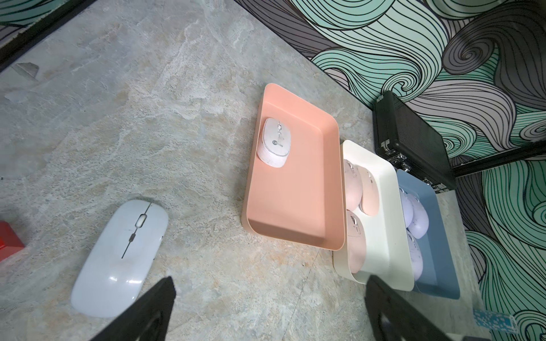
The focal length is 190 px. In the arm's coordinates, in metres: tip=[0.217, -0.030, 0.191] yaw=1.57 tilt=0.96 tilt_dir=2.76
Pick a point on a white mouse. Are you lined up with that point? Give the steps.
White mouse: pixel (118, 263)
Going straight down, the gripper lands at: (203, 268)
Offset right in the image ≈ -0.088 m
Offset up in the image ≈ 0.007 m
Image right, in the arm's axes = (cos(yaw), sin(yaw)) = (cos(1.57), sin(1.57)) = (0.001, 1.000)
Image up, in the arm's axes = (-sin(yaw), cos(yaw)) = (-1.000, 0.001)
Move = offset right × image right + offset up × image up = -0.088 × (0.001, 1.000) + 0.007 × (-1.000, 0.001) = (-0.007, -0.088) m
New position = tip + move = (0.217, -0.030) + (-0.007, -0.088) = (0.210, -0.118) m
Distance to move = √((-0.007)² + (-0.088)²) = 0.088 m
Lined up (within 0.02 m)? 0.088 ≥ 0.02, so no
